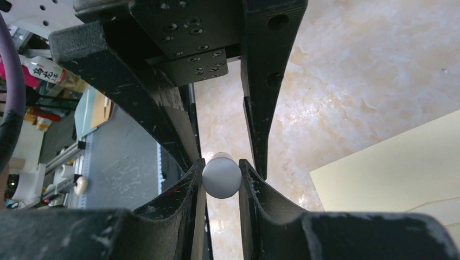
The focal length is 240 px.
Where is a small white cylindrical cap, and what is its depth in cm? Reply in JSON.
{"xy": [221, 179], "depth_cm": 11.2}
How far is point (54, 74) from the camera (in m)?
0.857
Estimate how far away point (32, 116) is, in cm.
344.8
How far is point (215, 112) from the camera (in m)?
0.494
